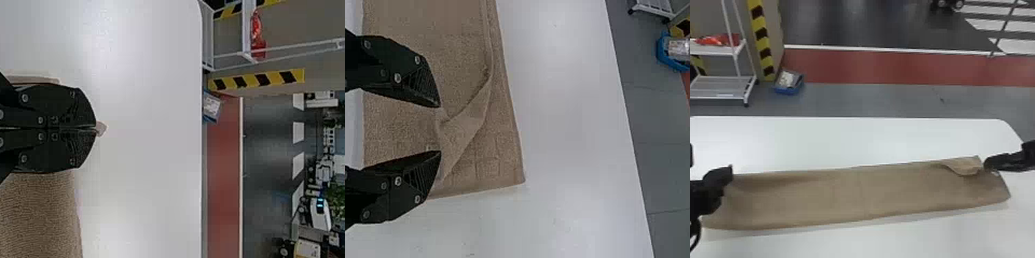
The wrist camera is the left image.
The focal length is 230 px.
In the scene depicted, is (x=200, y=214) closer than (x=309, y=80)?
Yes

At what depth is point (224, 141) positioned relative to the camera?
2.504 m

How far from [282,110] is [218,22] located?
138.50 inches

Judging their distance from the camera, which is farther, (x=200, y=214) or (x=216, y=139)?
(x=216, y=139)

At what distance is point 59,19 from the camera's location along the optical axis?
8.77 inches

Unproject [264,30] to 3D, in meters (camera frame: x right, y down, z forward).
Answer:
(0.750, -0.804, 1.882)

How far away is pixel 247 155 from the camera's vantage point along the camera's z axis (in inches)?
122.81

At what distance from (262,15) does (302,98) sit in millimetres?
6279

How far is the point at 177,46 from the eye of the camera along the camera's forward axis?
14.93 inches

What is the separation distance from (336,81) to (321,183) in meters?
7.563

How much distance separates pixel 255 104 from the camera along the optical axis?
3441 millimetres

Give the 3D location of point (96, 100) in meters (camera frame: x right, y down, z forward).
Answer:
(-0.084, -0.031, 0.257)

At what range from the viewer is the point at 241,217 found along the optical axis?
2.926m

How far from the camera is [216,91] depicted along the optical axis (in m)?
2.291

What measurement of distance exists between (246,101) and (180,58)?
9.449ft

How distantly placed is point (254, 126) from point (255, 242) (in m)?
1.707

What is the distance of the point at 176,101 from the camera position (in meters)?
0.379

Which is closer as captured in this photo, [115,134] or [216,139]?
[115,134]

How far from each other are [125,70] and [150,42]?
6.6 cm

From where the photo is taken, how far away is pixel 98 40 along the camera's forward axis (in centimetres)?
25.8

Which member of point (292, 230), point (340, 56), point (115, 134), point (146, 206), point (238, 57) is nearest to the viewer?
point (115, 134)

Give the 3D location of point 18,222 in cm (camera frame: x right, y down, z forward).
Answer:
(-13.0, 8.0, 19.6)

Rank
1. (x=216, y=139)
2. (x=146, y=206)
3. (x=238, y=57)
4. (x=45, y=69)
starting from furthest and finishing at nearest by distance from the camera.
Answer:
(x=216, y=139), (x=238, y=57), (x=146, y=206), (x=45, y=69)
